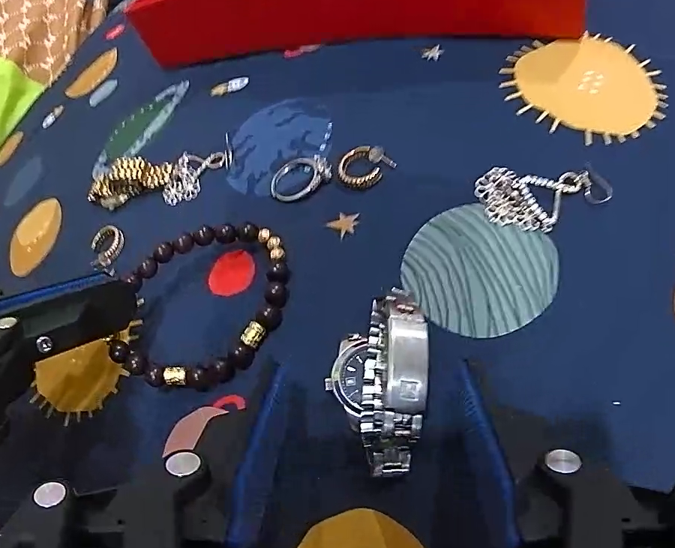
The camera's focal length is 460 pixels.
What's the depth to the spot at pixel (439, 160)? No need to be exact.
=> Roughly 161 mm.
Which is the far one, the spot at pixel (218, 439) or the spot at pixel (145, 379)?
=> The spot at pixel (145, 379).
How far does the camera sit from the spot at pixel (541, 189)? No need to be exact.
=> Roughly 143 mm.
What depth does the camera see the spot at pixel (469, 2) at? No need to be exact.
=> Roughly 170 mm.
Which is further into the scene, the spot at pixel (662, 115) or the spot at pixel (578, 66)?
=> The spot at pixel (578, 66).
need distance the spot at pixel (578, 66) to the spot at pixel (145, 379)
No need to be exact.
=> Roughly 211 mm.
